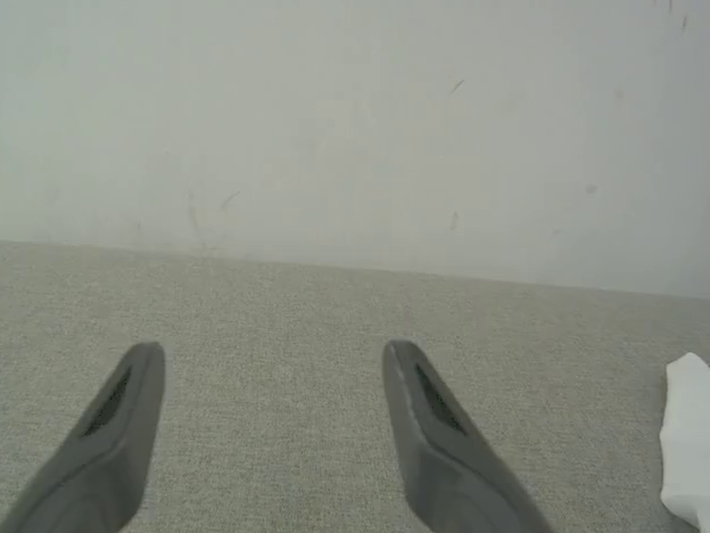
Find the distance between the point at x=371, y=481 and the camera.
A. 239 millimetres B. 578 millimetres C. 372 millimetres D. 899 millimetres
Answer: A
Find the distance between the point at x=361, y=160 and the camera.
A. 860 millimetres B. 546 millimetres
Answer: B
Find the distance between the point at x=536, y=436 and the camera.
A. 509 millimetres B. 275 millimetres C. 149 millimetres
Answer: B
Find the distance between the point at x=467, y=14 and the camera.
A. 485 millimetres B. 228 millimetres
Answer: A
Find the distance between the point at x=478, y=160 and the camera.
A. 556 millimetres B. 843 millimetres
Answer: A
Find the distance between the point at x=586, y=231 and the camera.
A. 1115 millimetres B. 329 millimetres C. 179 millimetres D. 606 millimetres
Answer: D
